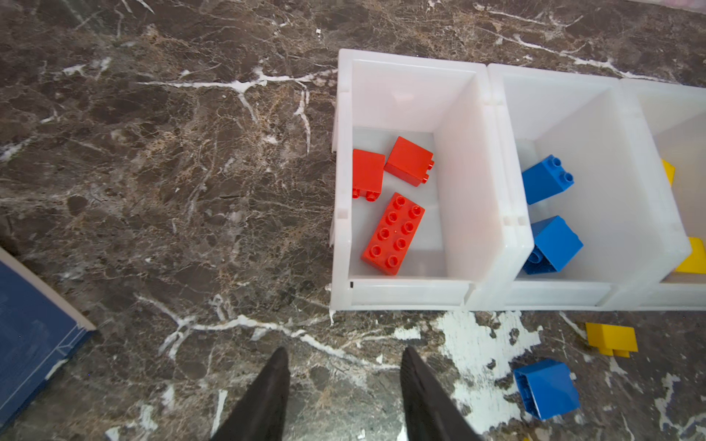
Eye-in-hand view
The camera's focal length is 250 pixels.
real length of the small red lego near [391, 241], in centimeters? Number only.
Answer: 6.6
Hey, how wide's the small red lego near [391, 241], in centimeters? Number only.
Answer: 3.2
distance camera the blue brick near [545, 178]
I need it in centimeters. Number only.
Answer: 23.3
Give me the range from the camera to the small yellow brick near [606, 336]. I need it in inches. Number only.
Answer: 8.7
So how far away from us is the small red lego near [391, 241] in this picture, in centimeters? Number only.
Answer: 21.7
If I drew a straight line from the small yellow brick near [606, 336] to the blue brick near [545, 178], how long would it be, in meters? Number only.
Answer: 0.141
